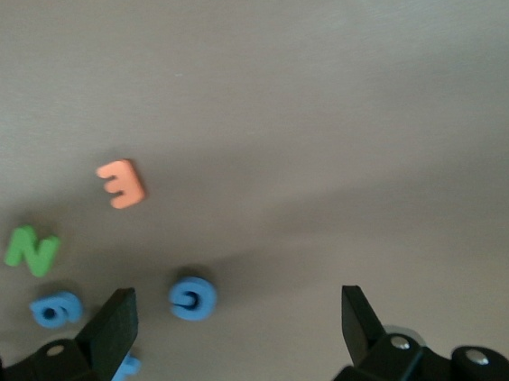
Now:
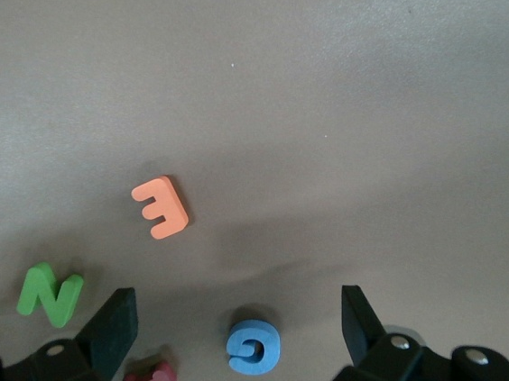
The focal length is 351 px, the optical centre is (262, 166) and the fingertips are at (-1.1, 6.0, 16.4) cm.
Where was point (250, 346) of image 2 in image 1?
[189, 297]
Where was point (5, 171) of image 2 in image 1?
out of view
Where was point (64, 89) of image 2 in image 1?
[48, 88]
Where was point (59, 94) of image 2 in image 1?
[43, 91]
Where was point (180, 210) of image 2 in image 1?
[137, 187]
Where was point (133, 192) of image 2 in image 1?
[97, 171]
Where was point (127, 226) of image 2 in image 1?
[93, 197]
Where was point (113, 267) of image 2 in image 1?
[82, 230]
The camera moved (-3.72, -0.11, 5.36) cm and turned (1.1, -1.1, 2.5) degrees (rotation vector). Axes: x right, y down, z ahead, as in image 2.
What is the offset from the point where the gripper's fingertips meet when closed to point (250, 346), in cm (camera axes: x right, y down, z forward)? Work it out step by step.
In image 1: (189, 297)
Lens distortion: small
Without the rotation = (189, 297) rotated by (-1.1, 1.1, -2.5) degrees = (201, 307)
Parallax in x = 201 − 250 = -49 px
Pixels from centre = 201 − 262 = -61 px
Depth = (focal length × move right − pixels from centre × move ahead) ÷ parallax = (351 × (-3.72) − (-61) × 5.36) ÷ (-49) = (-1305.72 − (-326.96)) ÷ (-49) = -978.76 ÷ (-49) = 20.0 cm
Right of the camera ≈ -0.7 cm
Down from the camera ≈ 10.4 cm
From the fingertips = (right, down, depth) − fingertips = (-0.7, 10.4, 20.0) − (-1.1, 6.0, 16.4) = (0.4, 4.4, 3.6) cm
Is that point where the fingertips would close? no
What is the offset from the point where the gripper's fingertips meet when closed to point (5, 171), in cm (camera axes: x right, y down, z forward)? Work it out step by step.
In image 1: out of view, so can't triangulate
Depth ≈ 19.3 cm
Right of the camera ≈ -14.3 cm
Down from the camera ≈ 0.3 cm
From the fingertips = (right, down, depth) − fingertips = (-14.3, 0.3, 19.3) − (-1.1, 6.0, 16.4) = (-13.2, -5.7, 2.9) cm
Is that point where the fingertips would close? no
